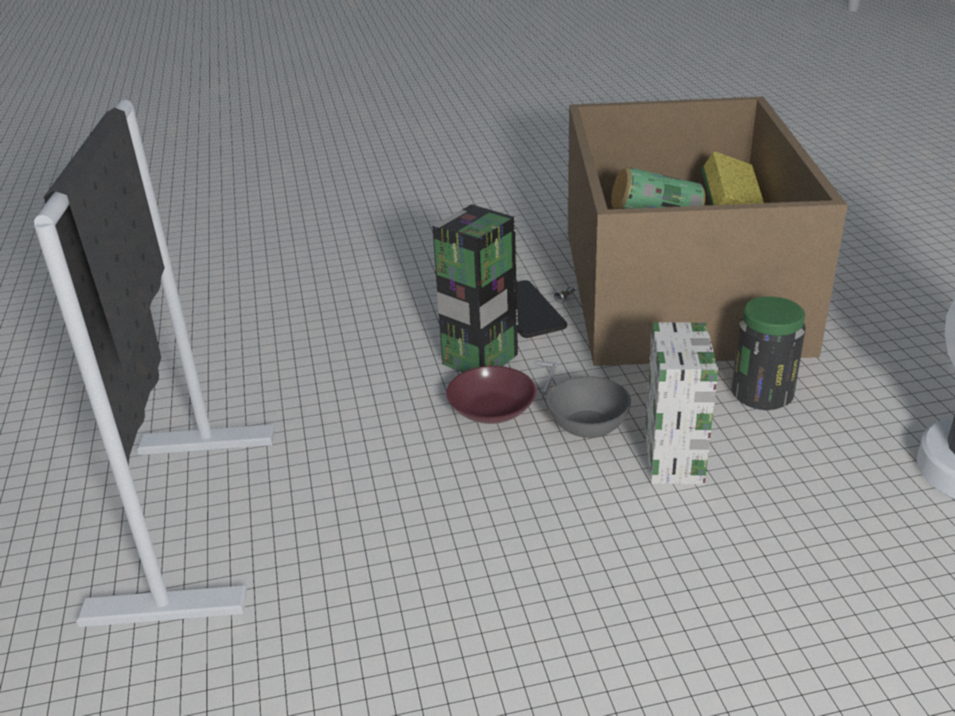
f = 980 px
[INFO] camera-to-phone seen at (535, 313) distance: 4.6 feet
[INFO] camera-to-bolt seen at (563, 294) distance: 4.7 feet
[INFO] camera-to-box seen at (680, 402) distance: 3.4 feet
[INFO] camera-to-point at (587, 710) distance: 2.8 feet
